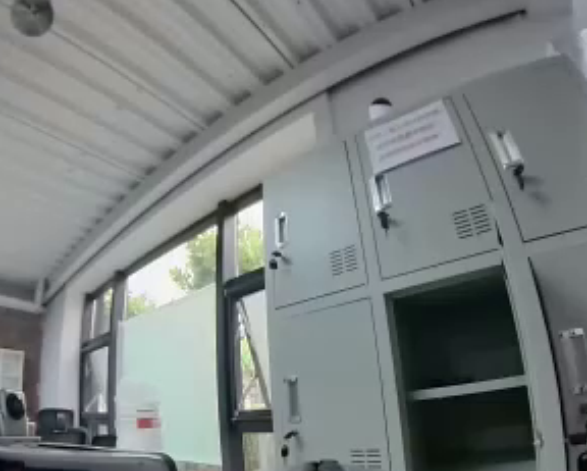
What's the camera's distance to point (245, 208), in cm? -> That's 233.1 centimeters.
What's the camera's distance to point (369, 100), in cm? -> That's 154.3 centimeters.
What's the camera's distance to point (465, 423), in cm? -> That's 70.0 centimeters.
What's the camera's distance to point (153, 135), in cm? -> That's 214.7 centimeters.
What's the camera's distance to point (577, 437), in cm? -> That's 29.9 centimeters.
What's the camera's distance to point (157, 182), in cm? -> That's 231.9 centimeters.
